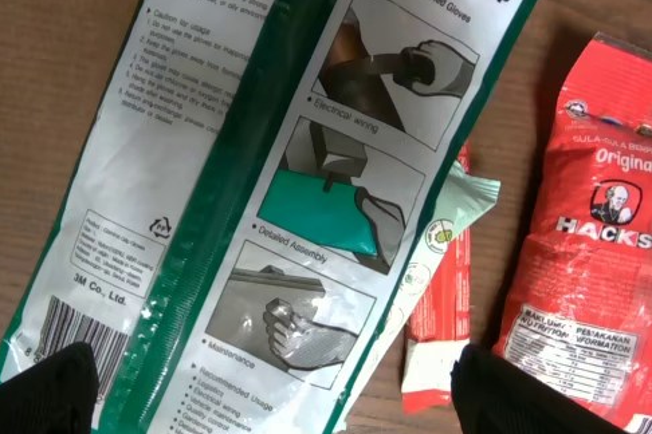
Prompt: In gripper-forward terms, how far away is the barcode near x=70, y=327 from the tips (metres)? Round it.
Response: 0.06

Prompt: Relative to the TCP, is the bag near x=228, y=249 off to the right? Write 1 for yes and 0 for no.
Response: 0

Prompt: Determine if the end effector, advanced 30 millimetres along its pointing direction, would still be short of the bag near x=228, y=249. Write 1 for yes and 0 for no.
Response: 1

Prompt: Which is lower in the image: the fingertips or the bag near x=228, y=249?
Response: the fingertips

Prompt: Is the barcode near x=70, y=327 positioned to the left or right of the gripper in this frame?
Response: left

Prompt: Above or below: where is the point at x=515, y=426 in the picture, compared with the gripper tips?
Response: below

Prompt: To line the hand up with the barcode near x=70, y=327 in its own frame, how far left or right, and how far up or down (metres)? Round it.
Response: left 0.07 / down 0.04

